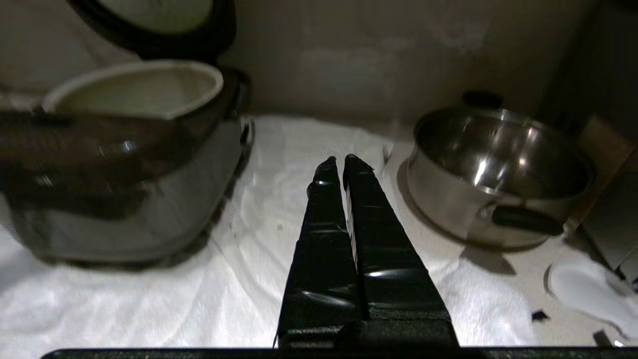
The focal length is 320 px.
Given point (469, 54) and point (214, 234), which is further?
point (469, 54)

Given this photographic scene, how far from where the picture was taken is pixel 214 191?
1.408 feet

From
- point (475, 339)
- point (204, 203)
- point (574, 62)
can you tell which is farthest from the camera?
point (574, 62)

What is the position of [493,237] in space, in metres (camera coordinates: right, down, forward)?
(0.250, 0.084, 0.470)

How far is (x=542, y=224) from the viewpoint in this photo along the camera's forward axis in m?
0.375

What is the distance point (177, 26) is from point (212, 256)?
38.0 cm

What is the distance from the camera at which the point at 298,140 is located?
662mm

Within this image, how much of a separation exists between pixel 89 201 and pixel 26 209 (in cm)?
7.9

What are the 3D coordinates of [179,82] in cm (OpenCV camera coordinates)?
(-25.7, -17.7, 57.7)

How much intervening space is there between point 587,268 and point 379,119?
0.463 metres

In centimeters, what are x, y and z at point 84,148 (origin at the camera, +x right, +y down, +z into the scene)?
(-22.5, -3.0, 30.1)

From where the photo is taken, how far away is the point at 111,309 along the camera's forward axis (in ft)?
1.224

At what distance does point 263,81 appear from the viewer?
706 millimetres

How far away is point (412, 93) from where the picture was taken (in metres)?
0.699

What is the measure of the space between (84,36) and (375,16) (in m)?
0.632

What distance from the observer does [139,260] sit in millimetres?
388

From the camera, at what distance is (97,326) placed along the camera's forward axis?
357 millimetres

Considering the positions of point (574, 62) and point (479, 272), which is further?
point (574, 62)

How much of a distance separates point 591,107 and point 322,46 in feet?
1.615

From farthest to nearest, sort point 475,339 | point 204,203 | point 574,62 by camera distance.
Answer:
point 574,62 → point 204,203 → point 475,339

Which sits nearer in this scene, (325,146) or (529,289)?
(529,289)

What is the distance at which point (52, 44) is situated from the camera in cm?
72.3

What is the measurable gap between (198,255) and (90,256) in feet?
0.399
